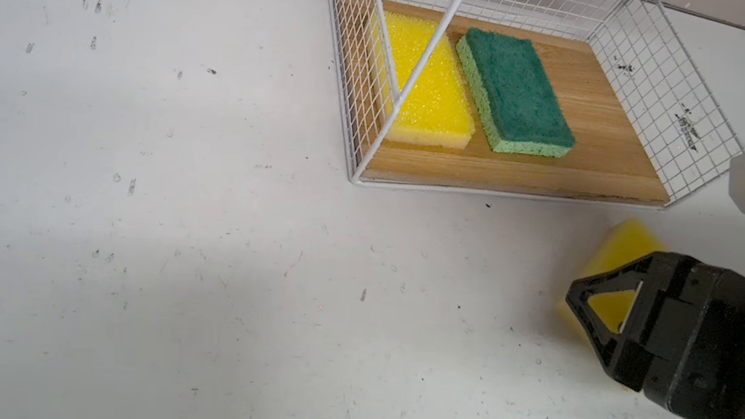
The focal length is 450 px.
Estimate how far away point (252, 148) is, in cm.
32.0
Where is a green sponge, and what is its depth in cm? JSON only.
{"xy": [526, 128], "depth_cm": 35.8}
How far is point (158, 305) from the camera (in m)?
0.25
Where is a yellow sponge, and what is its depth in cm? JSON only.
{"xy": [432, 122], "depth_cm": 33.5}
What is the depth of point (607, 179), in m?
0.39
